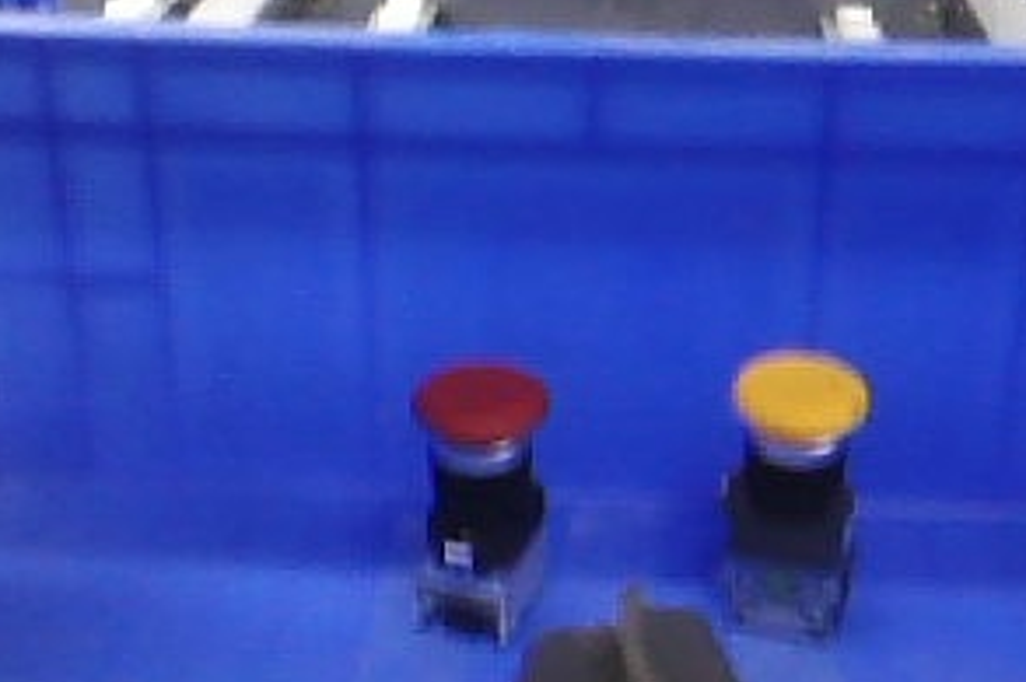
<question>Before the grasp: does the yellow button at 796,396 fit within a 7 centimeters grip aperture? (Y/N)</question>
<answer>Y</answer>
